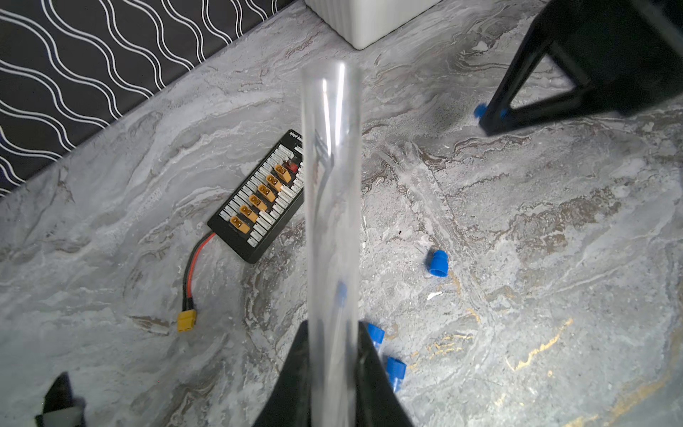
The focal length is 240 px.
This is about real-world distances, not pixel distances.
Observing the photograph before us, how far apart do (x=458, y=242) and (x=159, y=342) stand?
1.018 ft

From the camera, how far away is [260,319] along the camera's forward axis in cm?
23.3

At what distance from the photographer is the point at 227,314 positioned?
23.9cm

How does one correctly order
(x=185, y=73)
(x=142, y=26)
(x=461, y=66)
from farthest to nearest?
(x=185, y=73)
(x=142, y=26)
(x=461, y=66)

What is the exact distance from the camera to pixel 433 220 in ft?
0.824

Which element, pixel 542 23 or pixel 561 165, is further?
pixel 561 165

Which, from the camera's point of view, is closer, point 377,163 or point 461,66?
point 377,163

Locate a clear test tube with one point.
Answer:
(331, 185)

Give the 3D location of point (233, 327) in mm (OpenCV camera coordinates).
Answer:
(-101, 115, 233)

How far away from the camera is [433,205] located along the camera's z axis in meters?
0.257

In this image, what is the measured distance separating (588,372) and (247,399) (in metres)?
0.282

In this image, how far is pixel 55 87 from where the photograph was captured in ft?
1.091

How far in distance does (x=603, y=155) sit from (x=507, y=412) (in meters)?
0.263

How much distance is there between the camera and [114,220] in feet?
0.970

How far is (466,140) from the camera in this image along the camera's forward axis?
11.14 inches

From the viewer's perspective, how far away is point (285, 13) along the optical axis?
42.7 cm

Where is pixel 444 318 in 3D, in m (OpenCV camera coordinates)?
(0.097, 0.099, 0.217)

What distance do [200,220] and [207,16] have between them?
13.05 inches
